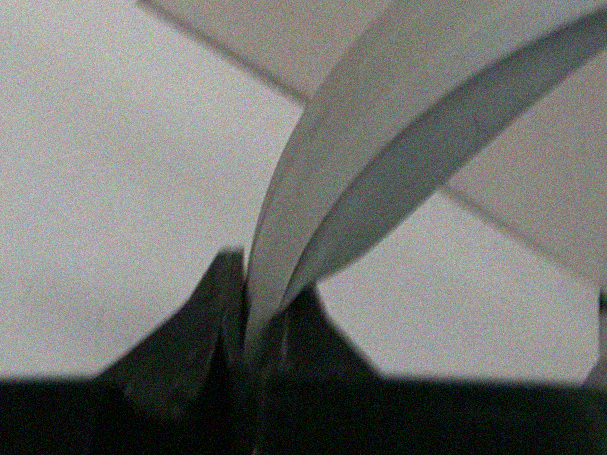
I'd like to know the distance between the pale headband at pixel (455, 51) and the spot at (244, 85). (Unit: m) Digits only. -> 0.646
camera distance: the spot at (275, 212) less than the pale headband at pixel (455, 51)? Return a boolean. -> False
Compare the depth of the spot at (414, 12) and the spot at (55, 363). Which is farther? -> spot at (55, 363)
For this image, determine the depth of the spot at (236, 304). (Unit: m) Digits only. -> 0.112
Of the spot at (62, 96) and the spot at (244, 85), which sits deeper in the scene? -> spot at (244, 85)
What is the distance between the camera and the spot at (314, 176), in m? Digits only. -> 0.100
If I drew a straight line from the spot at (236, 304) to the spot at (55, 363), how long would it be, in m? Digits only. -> 0.469
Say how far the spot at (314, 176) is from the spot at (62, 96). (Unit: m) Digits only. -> 0.549
